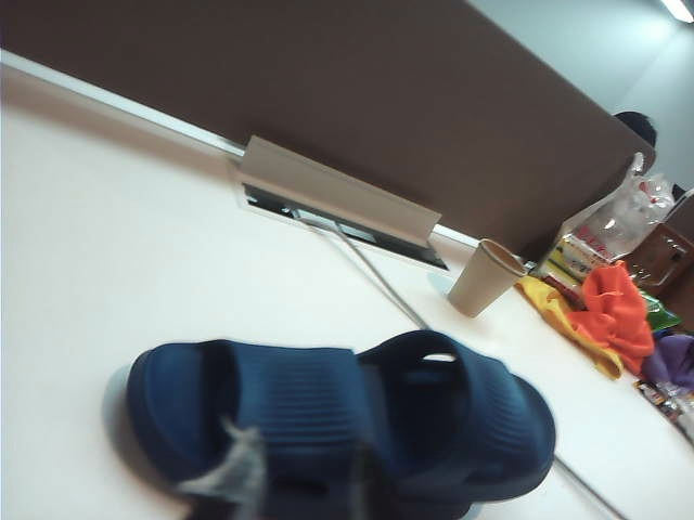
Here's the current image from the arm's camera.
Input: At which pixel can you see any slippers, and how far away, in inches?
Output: 313,402, 12.3 inches
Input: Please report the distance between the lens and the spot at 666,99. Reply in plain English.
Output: The z-distance from the camera to the spot at 666,99 is 158.4 inches.
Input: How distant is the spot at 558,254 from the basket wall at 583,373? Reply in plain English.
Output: I don't see the basket wall anywhere in the frame.
